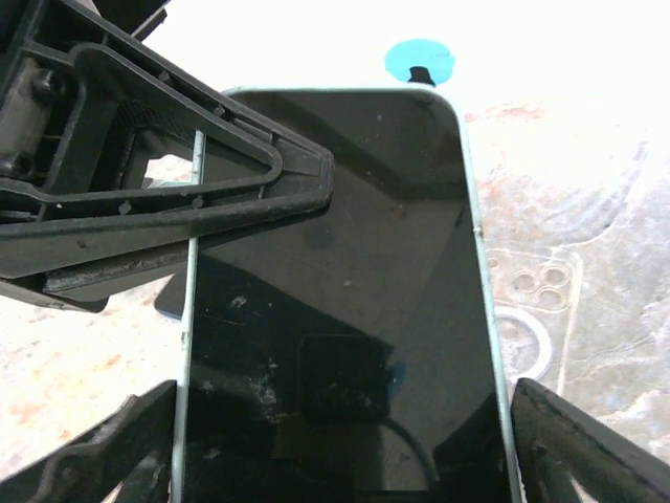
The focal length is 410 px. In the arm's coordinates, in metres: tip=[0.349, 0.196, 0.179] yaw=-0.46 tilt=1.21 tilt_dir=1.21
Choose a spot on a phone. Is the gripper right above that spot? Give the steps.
Phone: pixel (335, 262)
Where the gripper would land: (347, 401)
Error right in the image ≈ 0.001 m
Error up in the image ≈ 0.026 m
Image right, in the arm's axes = (cos(yaw), sin(yaw)) = (cos(-0.46), sin(-0.46)) = (0.896, -0.444)
Image up, in the arm's axes = (-sin(yaw), cos(yaw)) = (0.444, 0.896)
Move = error right × image right + error up × image up = 0.001 × (0.896, -0.444) + 0.026 × (0.444, 0.896) = (0.012, 0.023) m
New position = tip + move = (0.349, 0.196) + (0.012, 0.023) = (0.361, 0.219) m
Distance to move = √(0.012² + 0.023²) = 0.026 m
Lined up (within 0.02 m)? 0.026 ≥ 0.02, so no
